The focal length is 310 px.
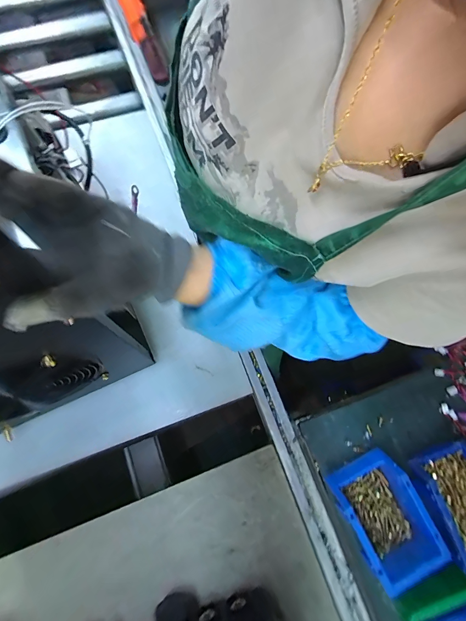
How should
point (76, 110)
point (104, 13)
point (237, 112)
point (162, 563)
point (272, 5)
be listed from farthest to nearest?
1. point (104, 13)
2. point (76, 110)
3. point (162, 563)
4. point (237, 112)
5. point (272, 5)

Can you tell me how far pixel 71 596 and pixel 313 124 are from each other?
2.420 ft

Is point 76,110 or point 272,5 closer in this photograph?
point 272,5

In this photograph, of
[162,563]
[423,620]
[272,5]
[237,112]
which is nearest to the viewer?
[272,5]

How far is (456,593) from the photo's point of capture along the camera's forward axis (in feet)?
1.431

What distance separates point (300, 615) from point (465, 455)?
1.236ft

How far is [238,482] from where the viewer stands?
20.97 inches

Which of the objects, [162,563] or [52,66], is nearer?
[162,563]

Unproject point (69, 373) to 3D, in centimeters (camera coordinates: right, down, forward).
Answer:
(-21.1, 8.2, 40.2)

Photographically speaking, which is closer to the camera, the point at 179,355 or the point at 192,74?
the point at 192,74

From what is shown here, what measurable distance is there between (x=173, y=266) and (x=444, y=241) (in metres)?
0.191

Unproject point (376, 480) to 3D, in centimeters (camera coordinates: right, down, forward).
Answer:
(23.5, 27.9, 49.9)

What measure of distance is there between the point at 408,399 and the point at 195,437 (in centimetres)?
79.0

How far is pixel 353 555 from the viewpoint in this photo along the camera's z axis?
47.4cm

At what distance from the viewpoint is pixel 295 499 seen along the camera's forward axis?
0.568 meters

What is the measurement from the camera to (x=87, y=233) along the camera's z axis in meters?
0.253

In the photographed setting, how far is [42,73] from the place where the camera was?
79.9cm

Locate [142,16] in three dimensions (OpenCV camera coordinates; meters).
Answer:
(-0.202, -0.662, 0.716)

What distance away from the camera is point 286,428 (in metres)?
0.571

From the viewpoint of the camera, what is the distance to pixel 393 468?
1.534ft

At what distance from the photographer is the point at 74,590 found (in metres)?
0.512

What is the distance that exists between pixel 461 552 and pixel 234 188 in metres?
0.560

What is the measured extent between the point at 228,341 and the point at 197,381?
0.947ft
